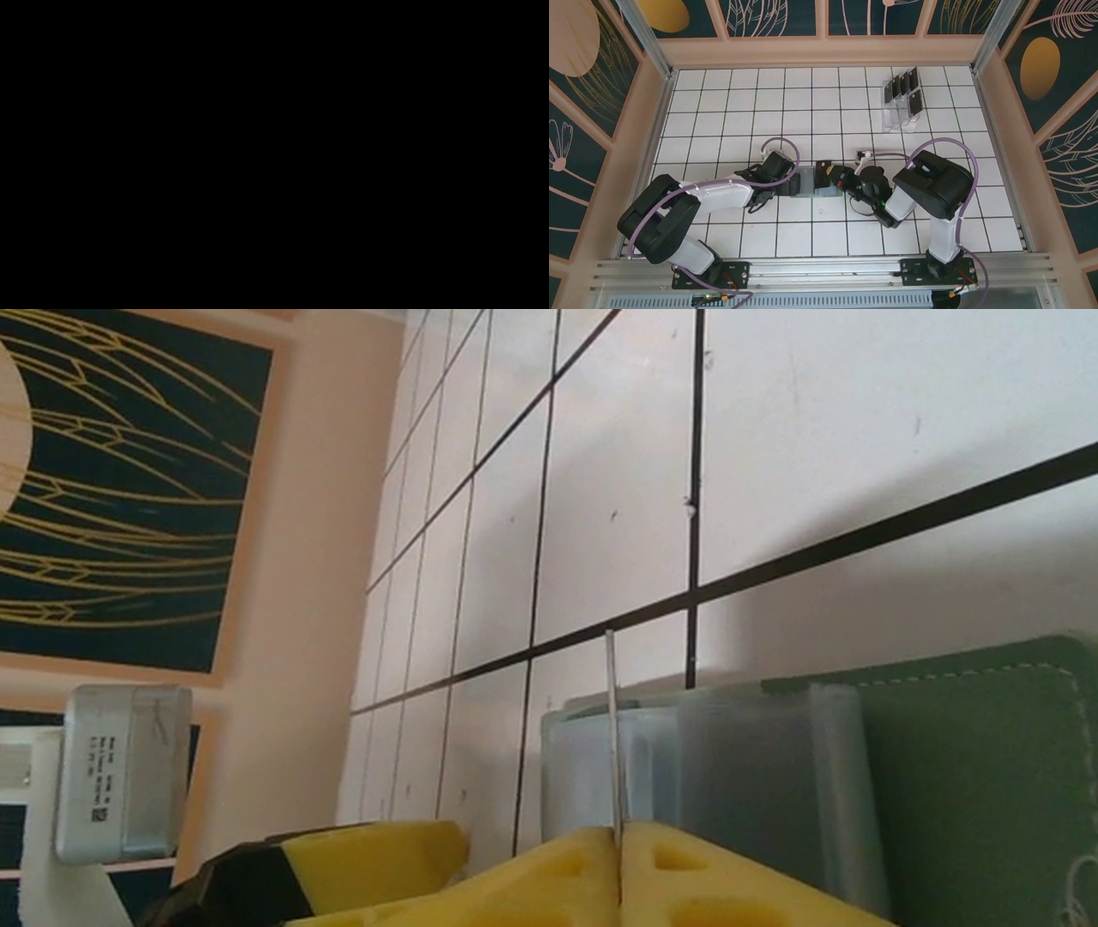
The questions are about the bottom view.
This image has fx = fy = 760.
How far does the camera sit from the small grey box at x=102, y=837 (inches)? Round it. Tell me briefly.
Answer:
Approximately 7 in.
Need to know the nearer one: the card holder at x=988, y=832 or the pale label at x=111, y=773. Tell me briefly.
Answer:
I'd say the card holder.
